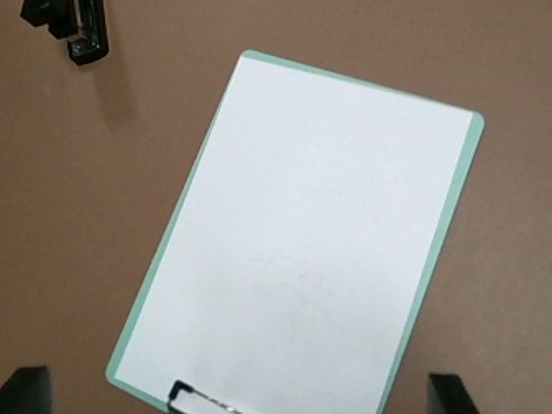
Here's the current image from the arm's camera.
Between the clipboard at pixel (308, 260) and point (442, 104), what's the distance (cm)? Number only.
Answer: 16.5
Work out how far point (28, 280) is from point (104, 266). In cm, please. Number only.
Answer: 7.8
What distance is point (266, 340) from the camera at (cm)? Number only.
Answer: 50.7
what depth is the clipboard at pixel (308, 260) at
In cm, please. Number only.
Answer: 51.0
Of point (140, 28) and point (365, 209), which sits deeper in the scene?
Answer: point (140, 28)
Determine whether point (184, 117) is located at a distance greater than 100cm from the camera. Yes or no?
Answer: No
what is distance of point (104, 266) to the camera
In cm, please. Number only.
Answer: 56.6
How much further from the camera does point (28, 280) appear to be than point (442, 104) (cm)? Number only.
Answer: 8.3
